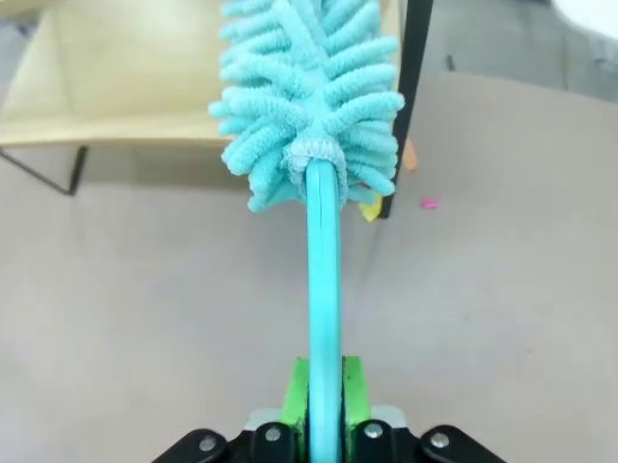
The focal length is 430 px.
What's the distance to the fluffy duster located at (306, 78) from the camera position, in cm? about 12.9 cm
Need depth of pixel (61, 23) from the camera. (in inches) about 15.4 in
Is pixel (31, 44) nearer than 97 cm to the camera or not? yes
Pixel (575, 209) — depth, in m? about 0.453 m
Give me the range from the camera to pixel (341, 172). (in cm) about 13.3 cm
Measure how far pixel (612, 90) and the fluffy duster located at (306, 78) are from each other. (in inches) about 72.3 in
